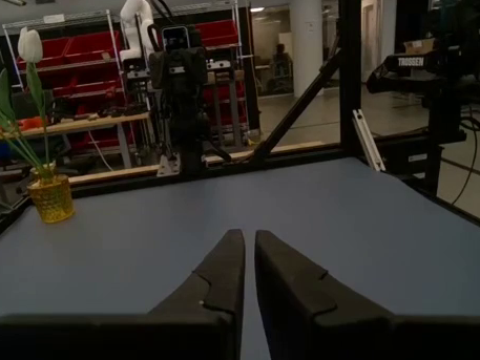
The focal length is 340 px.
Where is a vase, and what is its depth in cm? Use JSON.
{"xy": [48, 189], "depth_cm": 61.0}
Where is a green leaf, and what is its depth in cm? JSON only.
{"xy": [4, 85], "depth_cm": 54.2}
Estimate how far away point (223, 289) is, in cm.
6.7
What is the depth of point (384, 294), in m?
0.340
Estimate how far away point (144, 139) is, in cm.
371.5
